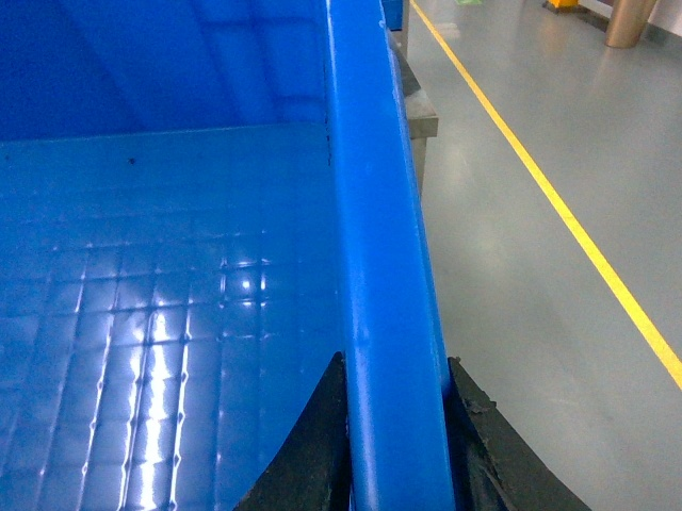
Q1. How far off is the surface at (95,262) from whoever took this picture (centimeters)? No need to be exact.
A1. 26 cm

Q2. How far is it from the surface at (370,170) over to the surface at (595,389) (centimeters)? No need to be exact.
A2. 127 cm

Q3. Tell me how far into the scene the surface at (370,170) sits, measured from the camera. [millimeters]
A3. 87 mm

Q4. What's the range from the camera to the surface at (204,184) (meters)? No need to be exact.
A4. 0.28 m

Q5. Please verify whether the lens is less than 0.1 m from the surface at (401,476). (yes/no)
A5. Yes

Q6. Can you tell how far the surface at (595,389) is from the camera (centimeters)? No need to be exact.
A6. 112 cm

